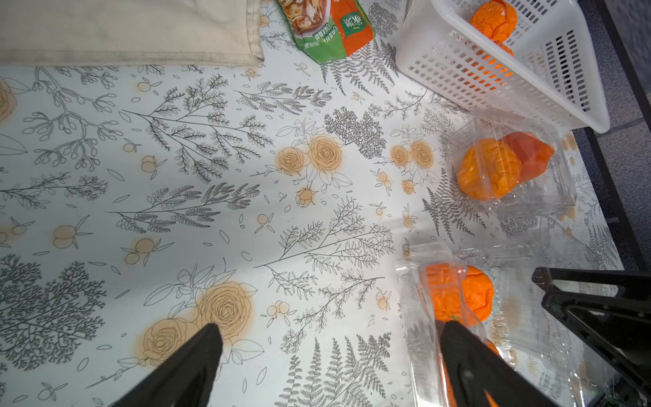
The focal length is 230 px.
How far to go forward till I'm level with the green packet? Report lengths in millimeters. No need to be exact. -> The green packet: 283 millimeters.
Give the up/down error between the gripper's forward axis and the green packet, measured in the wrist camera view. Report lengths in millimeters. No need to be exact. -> Estimate: 137 millimeters up.
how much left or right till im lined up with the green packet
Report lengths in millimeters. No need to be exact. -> 2 millimeters left or so.
